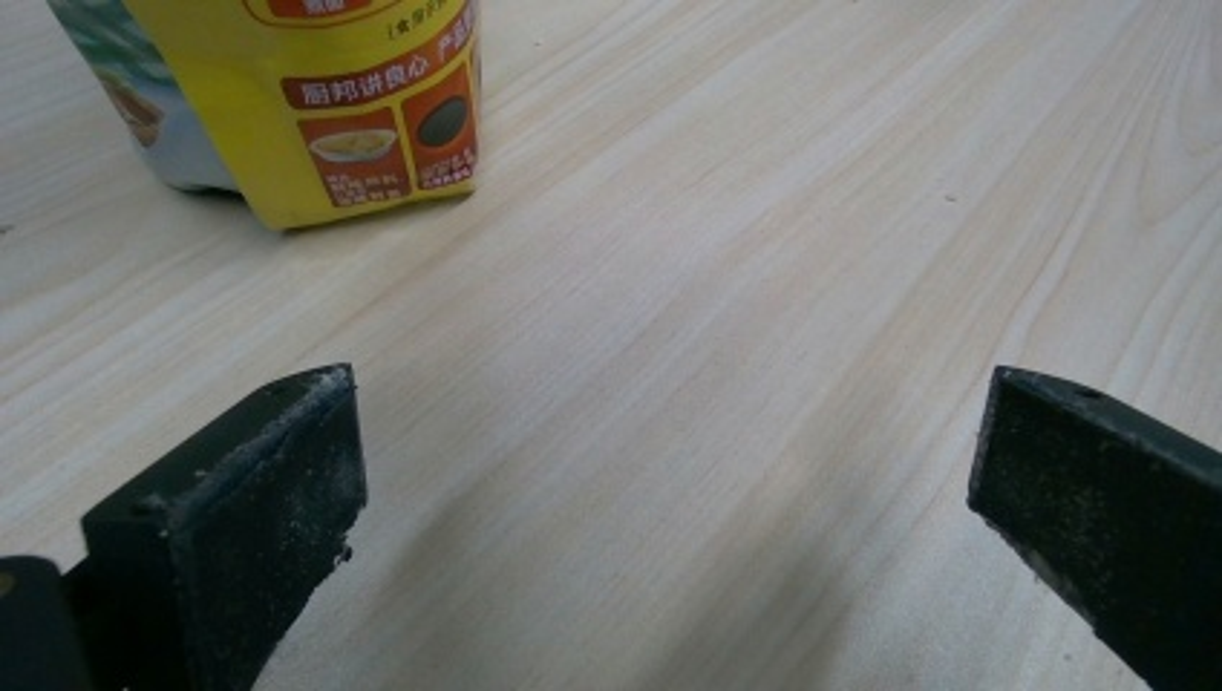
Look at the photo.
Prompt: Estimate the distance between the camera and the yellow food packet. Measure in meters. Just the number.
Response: 0.106

